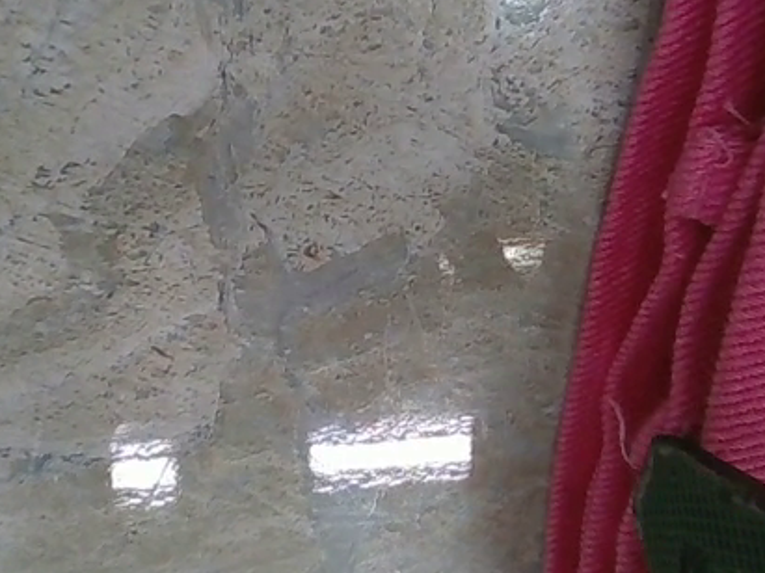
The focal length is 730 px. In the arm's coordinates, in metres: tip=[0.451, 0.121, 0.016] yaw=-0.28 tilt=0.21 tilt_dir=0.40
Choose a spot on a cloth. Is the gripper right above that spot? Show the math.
Cloth: at (728, 333)
Spot straight below the gripper: (276, 433)
Gap right in the picture ≈ 0.052 m
Gap up in the picture ≈ 0.022 m
Picture right, in the arm's axes = (cos(yaw), sin(yaw)) = (cos(-0.28), sin(-0.28)) = (0.961, -0.276)
Picture up, in the arm's axes = (-sin(yaw), cos(yaw)) = (0.276, 0.961)
Move = gap right × picture right + gap up × picture up = 0.052 × (0.961, -0.276) + 0.022 × (0.276, 0.961) = (0.056, 0.007) m
Target = tip + move = (0.451, 0.121) + (0.056, 0.007) = (0.507, 0.128) m
Length of the move = √(0.056² + 0.007²) = 0.056 m
Lined up (within 0.02 m)? 0.056 ≥ 0.02, so no
